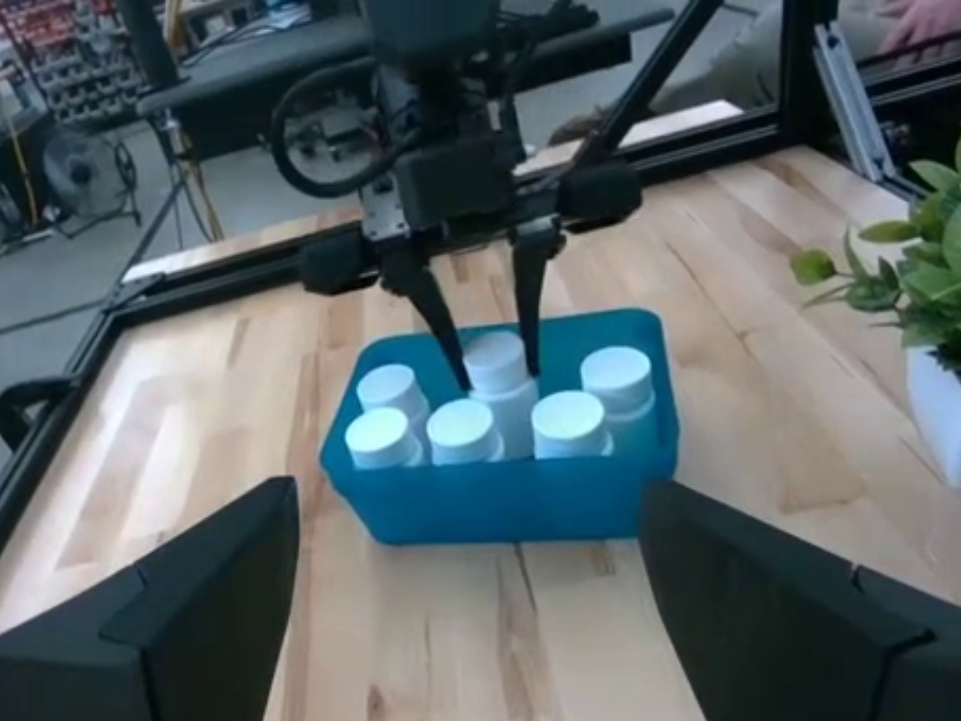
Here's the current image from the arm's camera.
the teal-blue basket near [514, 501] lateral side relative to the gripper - right
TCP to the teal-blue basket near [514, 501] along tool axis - 8.4 inches
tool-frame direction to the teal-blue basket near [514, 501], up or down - down
